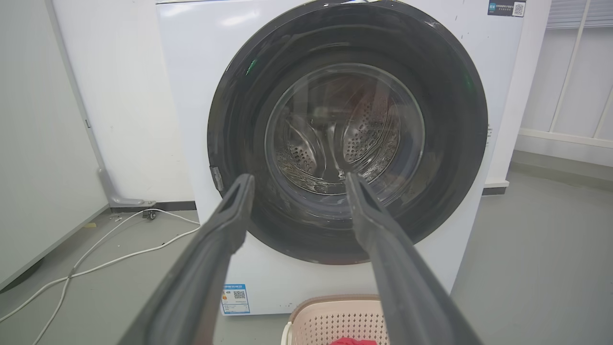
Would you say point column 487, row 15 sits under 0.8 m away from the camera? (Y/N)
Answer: Y
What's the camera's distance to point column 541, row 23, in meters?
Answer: 0.909 m
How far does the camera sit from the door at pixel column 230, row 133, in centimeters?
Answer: 40.5 cm
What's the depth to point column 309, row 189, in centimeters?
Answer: 53.7 cm
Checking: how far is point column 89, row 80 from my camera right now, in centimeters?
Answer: 95.1 cm
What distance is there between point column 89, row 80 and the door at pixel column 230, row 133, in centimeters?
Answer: 99.1 cm
